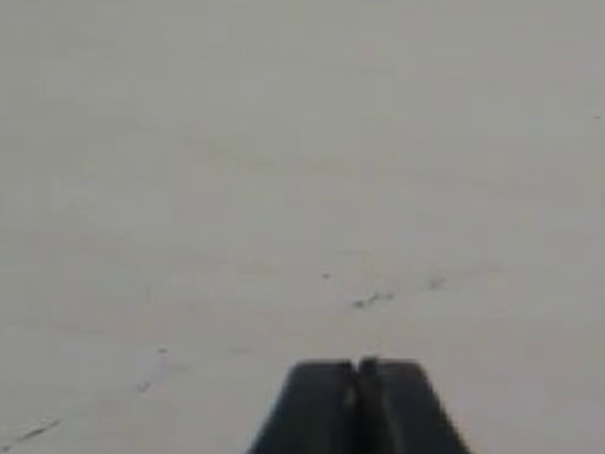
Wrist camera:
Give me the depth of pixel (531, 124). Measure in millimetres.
453 millimetres or so.
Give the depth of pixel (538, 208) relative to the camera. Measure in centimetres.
The camera is 41.3 centimetres from pixel (538, 208).
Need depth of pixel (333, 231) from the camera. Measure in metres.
It's roughly 0.399 metres from the lens.
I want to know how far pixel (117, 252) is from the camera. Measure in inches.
Its depth is about 15.2 inches.
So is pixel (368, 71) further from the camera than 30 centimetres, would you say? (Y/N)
Y
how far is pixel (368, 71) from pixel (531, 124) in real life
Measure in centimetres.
~7.3 centimetres
